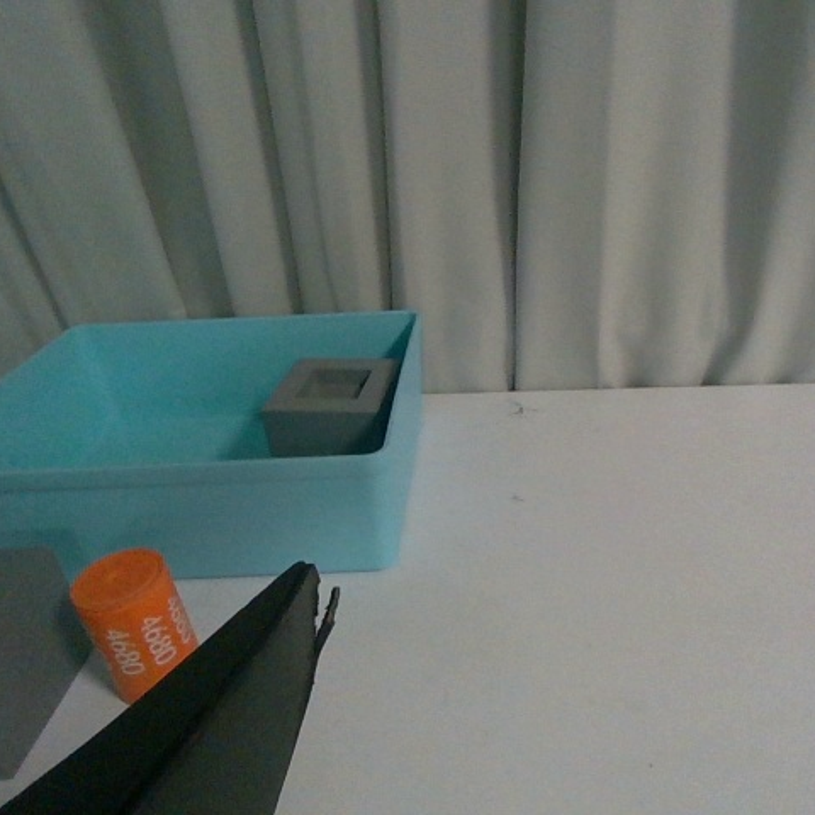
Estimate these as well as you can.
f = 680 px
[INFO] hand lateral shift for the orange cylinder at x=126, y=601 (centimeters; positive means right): -20.8
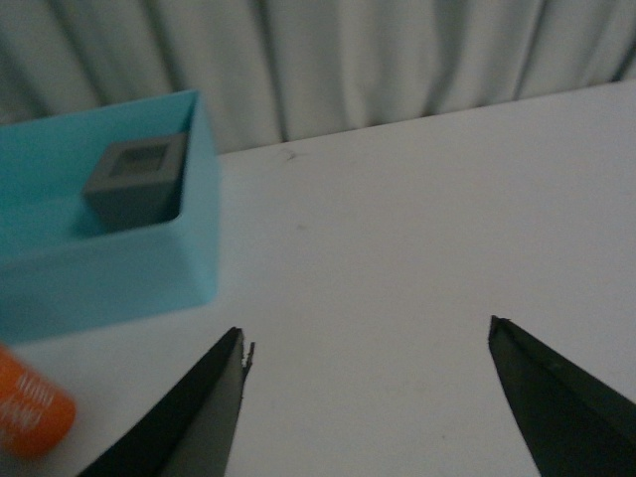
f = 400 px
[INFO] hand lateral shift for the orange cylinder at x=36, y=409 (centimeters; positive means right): -19.5
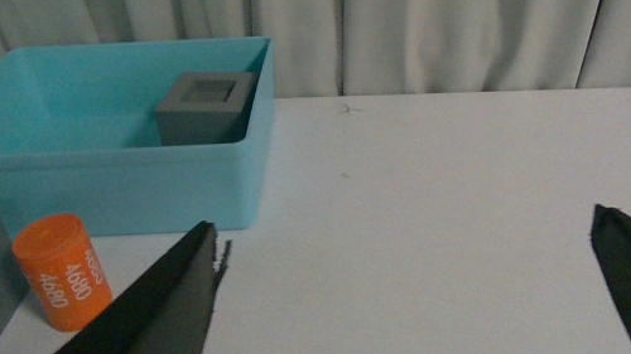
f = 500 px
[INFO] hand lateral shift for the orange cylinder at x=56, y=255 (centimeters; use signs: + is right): -21.0
